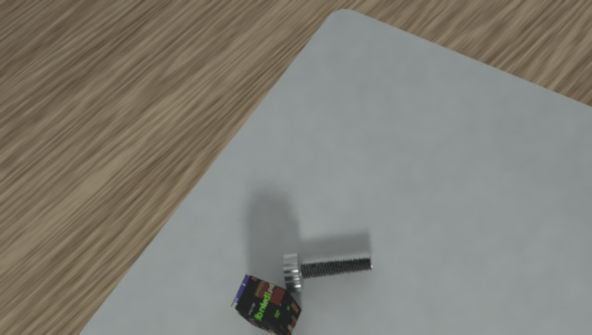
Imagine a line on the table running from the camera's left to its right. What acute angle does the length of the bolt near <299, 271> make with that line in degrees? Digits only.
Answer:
4
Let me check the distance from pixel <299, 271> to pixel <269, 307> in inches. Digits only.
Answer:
2.2
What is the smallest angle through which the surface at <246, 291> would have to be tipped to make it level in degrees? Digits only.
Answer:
0
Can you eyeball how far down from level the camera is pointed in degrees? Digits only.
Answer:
62
